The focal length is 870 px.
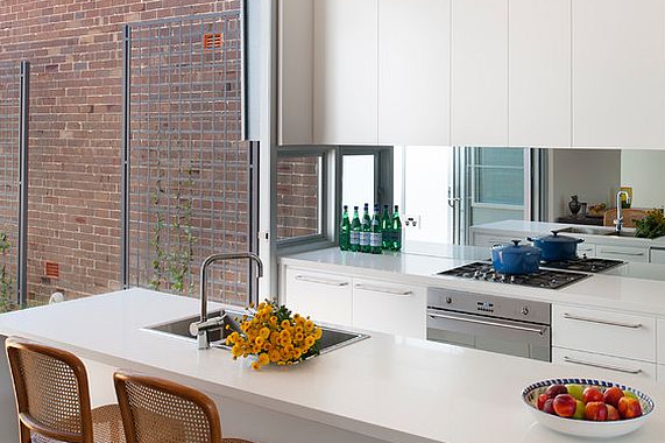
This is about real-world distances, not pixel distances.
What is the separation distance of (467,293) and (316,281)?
1.00m

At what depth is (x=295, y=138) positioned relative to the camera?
5.11 m

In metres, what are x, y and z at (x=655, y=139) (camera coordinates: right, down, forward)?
(1.45, -0.37, 3.88)

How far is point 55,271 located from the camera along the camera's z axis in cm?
728

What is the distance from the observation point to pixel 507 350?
4076mm

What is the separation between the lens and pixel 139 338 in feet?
10.1

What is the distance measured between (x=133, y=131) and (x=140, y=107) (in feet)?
0.61

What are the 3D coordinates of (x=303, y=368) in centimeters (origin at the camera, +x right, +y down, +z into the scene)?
(-9, 45, 263)

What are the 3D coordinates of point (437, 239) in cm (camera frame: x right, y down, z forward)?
(62, 11, 512)

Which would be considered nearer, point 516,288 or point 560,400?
point 560,400

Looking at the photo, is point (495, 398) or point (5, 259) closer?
point (495, 398)

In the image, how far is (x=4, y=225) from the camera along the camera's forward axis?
7706 mm

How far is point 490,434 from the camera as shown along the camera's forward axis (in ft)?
6.62

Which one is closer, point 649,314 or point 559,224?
point 649,314

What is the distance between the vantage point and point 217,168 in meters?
6.18

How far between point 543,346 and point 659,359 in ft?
1.76

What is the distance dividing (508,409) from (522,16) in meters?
2.58

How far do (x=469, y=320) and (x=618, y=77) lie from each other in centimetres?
132

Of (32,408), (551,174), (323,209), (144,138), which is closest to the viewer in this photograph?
(32,408)

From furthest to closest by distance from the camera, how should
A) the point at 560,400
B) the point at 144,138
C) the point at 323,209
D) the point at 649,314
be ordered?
the point at 144,138, the point at 323,209, the point at 649,314, the point at 560,400

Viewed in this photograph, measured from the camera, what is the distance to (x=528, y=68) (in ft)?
14.0

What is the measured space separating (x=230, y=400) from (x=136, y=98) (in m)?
4.26

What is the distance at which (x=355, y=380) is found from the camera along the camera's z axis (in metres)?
2.50
